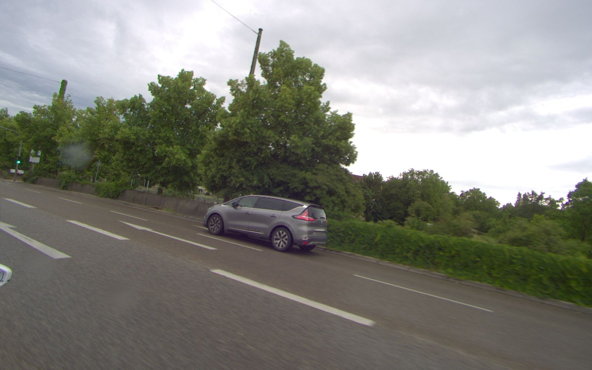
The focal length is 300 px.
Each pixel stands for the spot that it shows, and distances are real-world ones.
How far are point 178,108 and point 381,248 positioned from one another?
1659cm

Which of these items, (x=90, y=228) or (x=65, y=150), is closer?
(x=90, y=228)

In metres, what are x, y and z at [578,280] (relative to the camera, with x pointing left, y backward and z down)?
(-7.54, -8.15, 2.25)

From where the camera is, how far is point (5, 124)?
3901cm

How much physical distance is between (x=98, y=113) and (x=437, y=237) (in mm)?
29500

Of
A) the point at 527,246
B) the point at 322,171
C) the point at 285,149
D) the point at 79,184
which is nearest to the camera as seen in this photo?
the point at 527,246

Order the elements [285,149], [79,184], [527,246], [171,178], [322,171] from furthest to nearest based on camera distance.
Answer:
[79,184] > [171,178] > [285,149] > [322,171] > [527,246]

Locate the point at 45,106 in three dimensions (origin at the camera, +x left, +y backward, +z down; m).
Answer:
(25.45, -30.73, -8.45)

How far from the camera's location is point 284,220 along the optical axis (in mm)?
9473

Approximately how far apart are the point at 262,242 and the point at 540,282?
8.48 meters

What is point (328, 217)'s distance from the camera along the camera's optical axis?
9457mm

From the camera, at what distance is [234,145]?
15.2 meters

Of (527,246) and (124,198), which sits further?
(124,198)

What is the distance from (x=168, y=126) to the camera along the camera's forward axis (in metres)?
20.7

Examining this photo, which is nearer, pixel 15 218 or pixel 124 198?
pixel 15 218

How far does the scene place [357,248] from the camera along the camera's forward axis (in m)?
11.2

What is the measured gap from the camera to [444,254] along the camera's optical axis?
9880mm

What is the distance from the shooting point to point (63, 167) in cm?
3140

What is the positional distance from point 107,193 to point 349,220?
1828cm

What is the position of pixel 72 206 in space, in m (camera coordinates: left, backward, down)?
(10.21, -13.82, 0.56)

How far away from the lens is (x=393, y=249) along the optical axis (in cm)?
1072

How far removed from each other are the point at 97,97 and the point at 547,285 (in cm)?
3254

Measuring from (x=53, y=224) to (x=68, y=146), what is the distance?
22.6m
